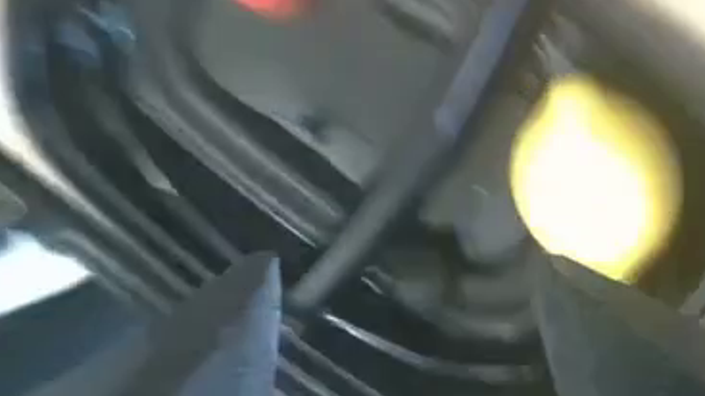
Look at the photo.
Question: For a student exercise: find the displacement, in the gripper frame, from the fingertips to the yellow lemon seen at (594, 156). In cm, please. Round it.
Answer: Right by 5 cm, up by 0 cm, forward by 5 cm.

